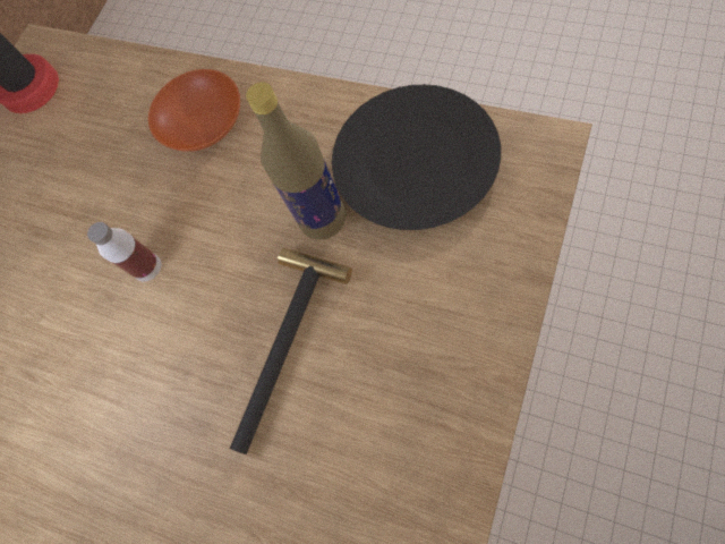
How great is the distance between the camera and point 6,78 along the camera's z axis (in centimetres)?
101.7

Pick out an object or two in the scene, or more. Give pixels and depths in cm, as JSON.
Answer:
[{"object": "hammer", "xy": [286, 337], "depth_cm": 80.2}, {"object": "bottle", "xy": [125, 252], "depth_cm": 81.4}, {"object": "bowl", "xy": [194, 110], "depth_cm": 100.4}]

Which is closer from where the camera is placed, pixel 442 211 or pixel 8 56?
pixel 442 211

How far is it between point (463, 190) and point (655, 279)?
0.777 meters

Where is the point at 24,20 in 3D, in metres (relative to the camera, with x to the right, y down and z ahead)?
(-1.051, -0.780, 1.762)

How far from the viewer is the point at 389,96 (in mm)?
930

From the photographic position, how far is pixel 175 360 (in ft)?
2.763

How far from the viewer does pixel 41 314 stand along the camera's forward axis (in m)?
0.908

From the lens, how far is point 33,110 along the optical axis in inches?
41.94

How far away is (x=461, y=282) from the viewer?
0.814 m

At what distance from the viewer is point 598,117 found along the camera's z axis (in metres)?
1.559

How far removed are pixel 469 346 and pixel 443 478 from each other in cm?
17.7

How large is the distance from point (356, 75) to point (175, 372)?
120.9 cm

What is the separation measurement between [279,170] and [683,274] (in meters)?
1.113

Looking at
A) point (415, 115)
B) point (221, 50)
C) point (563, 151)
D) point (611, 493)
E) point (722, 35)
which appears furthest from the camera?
point (221, 50)

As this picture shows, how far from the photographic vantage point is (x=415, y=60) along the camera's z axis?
1730 mm

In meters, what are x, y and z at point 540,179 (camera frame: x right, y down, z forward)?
(0.268, -0.139, 0.853)

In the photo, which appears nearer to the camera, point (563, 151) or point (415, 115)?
point (563, 151)
